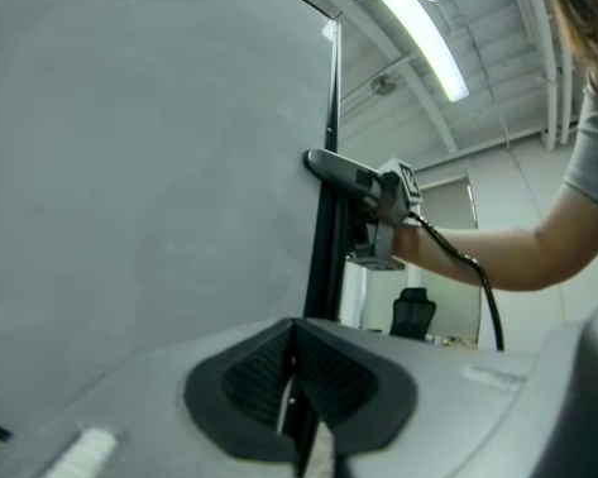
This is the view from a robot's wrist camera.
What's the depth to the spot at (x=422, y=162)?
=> Approx. 214.0 cm
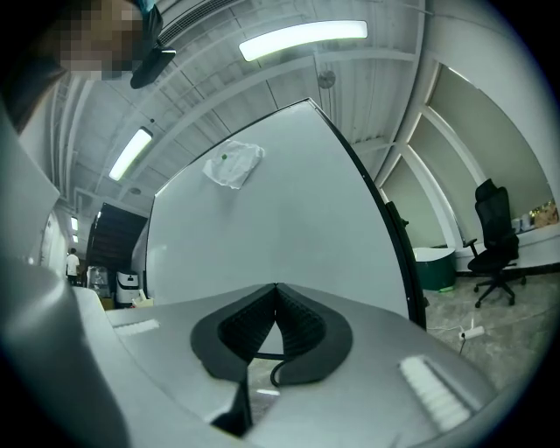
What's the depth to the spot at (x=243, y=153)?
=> Approx. 45.9 cm
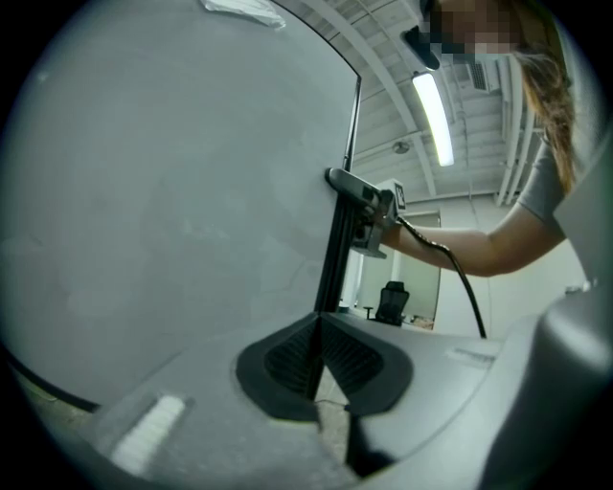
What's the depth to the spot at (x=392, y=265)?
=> Approx. 246.3 cm
